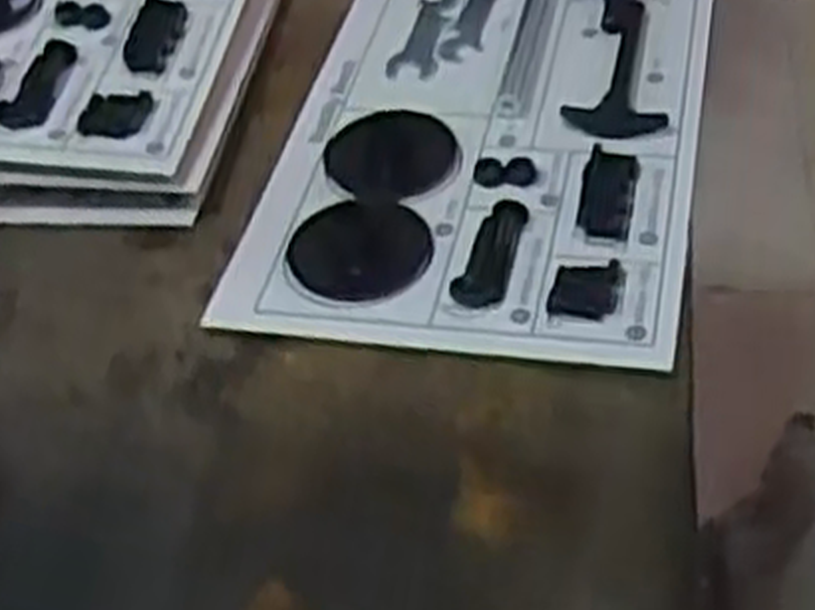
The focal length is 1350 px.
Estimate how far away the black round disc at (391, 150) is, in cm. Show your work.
Endpoints: (322, 155), (459, 155)
True size ~ 7.5 cm
Size in pixels = 459 - 322 = 137 px
Depth = focal length * true size / size in pixels = 1350 * 7.5 / 137 = 73.9 cm
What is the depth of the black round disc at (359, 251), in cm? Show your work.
Endpoints: (286, 251), (434, 251)
True size ~ 7.5 cm
Size in pixels = 434 - 286 = 148 px
Depth = focal length * true size / size in pixels = 1350 * 7.5 / 148 = 68.4 cm
